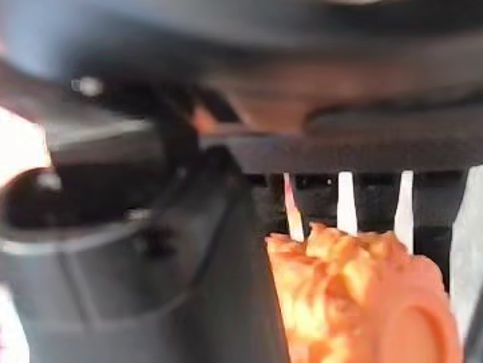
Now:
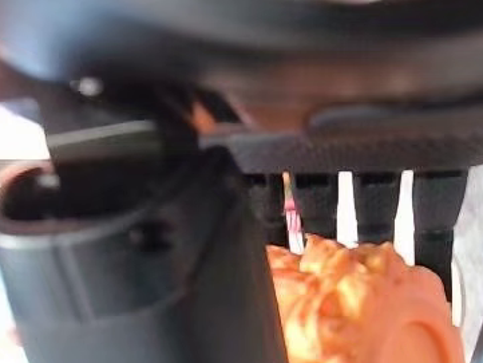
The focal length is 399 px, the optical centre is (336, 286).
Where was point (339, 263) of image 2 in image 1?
moved
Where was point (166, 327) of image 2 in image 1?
on the gripper
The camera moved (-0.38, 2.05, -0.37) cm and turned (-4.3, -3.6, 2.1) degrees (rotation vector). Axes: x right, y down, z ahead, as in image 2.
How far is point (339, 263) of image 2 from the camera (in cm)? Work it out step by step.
Same point in image 1: it moved, so can't triangulate
Depth by eye: about 11.7 cm
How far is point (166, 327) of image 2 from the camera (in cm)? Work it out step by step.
Same point in image 1: it moves with the camera, so can't triangulate
Depth by eye: about 4.6 cm
